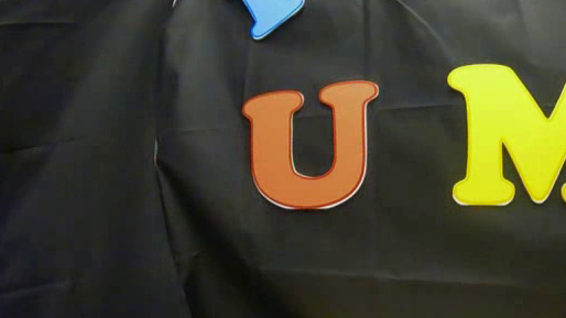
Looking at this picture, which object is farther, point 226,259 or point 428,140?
point 226,259

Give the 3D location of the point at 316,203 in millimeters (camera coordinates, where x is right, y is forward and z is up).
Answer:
(69, 715, -102)

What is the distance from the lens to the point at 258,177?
0.795 m

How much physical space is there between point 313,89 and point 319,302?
1.702ft

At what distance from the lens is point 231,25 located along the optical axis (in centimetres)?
89.3

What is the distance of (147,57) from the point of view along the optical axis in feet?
3.020

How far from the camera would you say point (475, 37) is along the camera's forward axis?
57.3 cm

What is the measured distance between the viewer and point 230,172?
2.718 ft

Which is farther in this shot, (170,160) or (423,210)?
(170,160)

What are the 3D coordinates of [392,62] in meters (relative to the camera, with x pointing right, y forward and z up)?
(0.199, 0.662, 0.228)

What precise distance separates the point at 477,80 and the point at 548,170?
0.224 m

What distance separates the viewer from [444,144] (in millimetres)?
587

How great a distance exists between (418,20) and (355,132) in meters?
0.299

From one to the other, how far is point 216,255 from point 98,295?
1.123 feet

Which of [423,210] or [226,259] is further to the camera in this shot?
[226,259]

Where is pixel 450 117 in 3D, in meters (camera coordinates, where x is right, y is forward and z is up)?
(0.292, 0.585, 0.099)

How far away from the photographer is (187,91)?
2.923 ft

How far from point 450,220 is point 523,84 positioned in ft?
1.061

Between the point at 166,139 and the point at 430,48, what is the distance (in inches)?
26.11

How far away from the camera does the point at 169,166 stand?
35.47 inches

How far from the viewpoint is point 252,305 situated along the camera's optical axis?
802 mm
